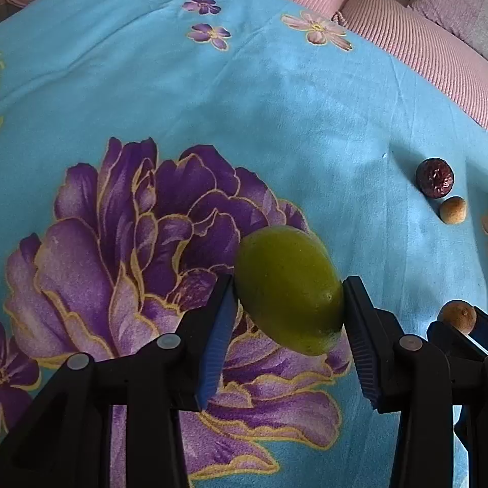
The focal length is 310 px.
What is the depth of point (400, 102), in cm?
29.8
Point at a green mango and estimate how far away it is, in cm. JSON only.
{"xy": [280, 275], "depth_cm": 10.1}
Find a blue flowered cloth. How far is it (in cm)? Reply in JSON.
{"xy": [228, 95], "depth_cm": 20.9}
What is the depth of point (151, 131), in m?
0.168
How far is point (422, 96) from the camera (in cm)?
32.8
